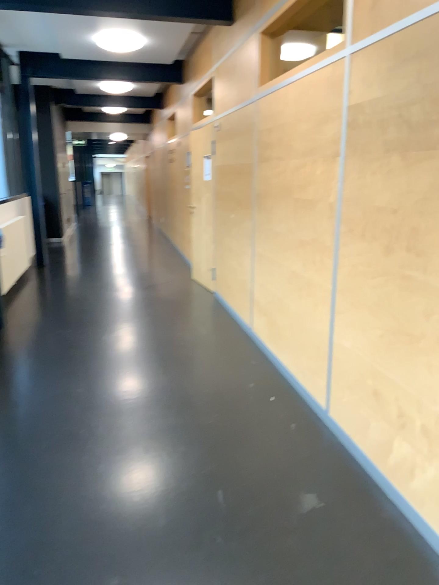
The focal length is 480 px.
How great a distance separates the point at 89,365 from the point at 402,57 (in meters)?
2.94

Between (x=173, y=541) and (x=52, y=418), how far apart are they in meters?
1.32

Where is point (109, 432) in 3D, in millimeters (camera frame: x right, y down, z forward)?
(-632, 847, 2816)

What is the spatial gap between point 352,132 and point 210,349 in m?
2.27

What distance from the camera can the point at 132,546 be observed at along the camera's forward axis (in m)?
1.96

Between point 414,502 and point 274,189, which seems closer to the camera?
point 414,502

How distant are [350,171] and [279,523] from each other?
1.67m

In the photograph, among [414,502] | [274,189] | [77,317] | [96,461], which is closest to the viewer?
[414,502]

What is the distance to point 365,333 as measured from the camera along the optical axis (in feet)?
7.89

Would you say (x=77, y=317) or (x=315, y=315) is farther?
(x=77, y=317)

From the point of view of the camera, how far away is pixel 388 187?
218 cm

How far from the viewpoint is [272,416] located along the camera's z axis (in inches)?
119

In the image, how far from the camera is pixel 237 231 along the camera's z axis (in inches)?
173

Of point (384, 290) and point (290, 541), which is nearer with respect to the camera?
point (290, 541)

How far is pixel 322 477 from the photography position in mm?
2406

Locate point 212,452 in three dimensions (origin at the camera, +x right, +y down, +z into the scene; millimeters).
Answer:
(-32, 901, 2623)

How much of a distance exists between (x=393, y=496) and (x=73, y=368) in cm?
247

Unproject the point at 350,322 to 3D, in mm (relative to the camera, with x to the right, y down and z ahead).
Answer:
(687, 189, 2539)

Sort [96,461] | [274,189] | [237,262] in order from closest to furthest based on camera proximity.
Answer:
[96,461]
[274,189]
[237,262]

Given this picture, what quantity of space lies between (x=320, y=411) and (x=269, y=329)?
2.65ft

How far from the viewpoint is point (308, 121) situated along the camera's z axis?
302 centimetres

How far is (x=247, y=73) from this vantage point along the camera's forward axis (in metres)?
3.91

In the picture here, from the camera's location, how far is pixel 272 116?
3.68 metres
